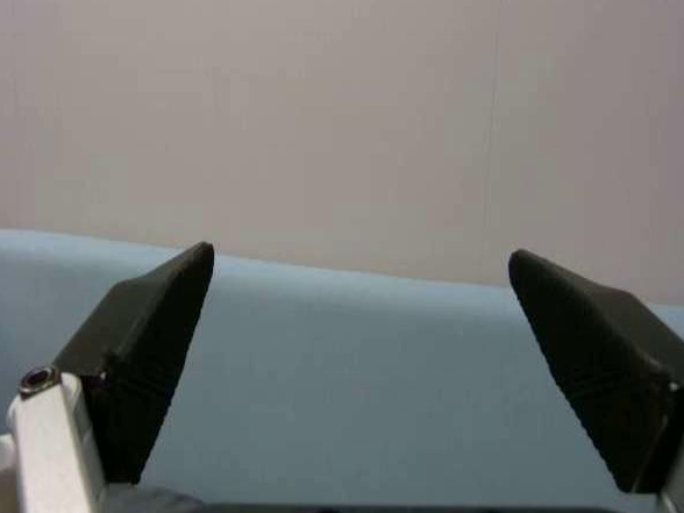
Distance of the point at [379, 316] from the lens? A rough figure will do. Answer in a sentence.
The depth is 13 inches.
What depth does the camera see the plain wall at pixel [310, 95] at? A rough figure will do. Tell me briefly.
17 inches, roughly.
